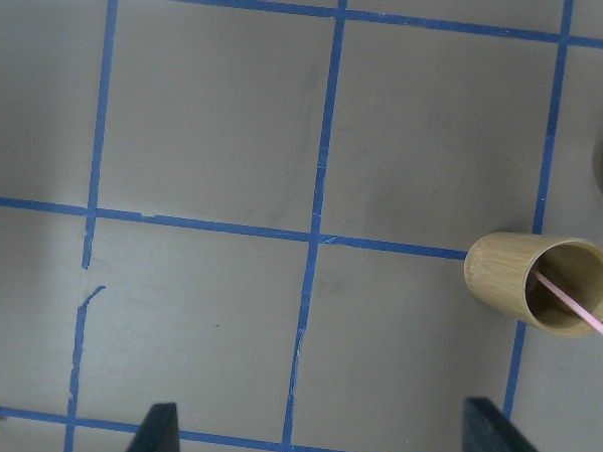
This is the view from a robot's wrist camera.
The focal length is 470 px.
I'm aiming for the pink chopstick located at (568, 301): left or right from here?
right

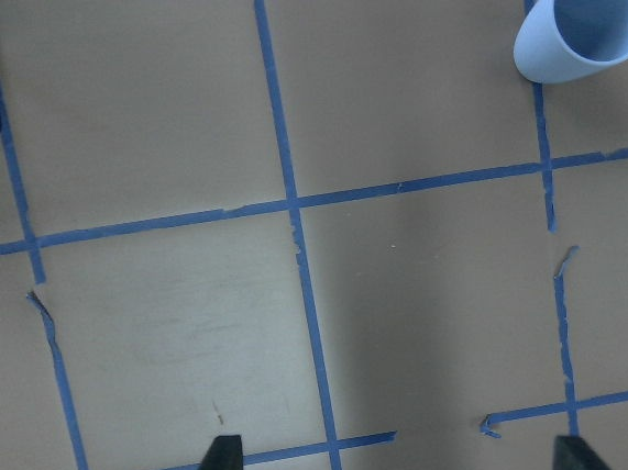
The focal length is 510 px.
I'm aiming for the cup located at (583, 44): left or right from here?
right

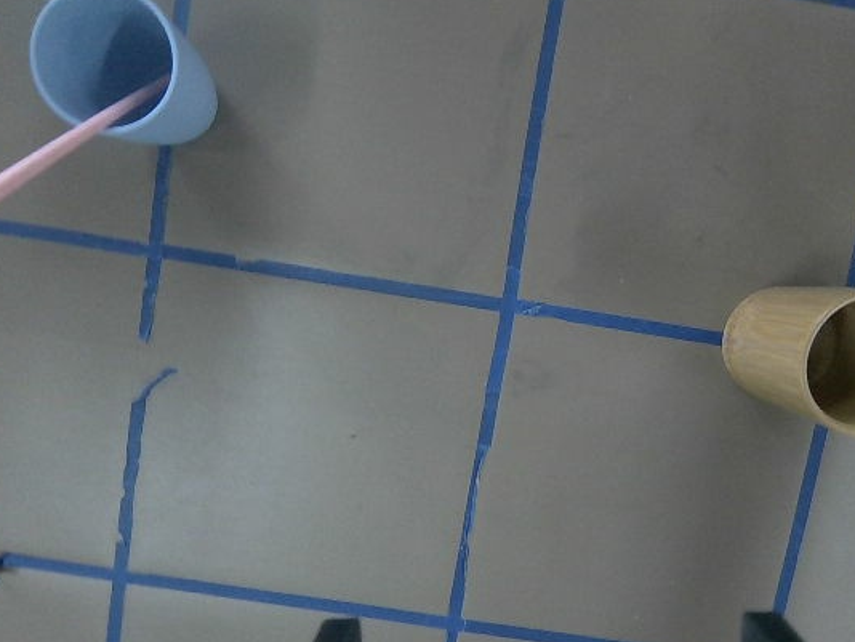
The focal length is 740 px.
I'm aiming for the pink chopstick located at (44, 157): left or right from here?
left

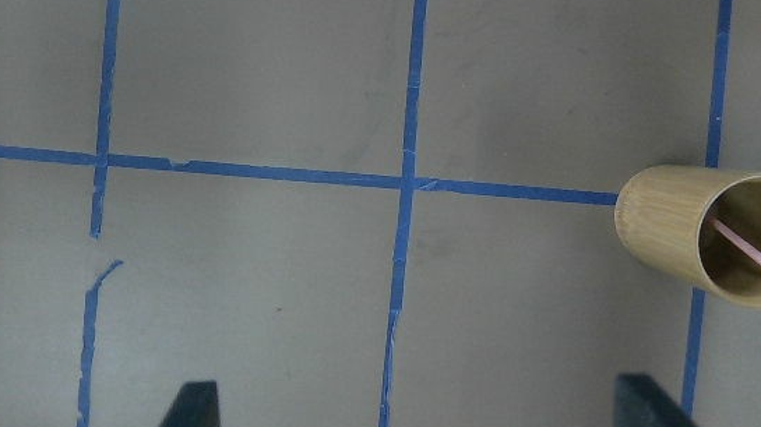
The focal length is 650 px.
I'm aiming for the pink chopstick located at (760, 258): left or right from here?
right

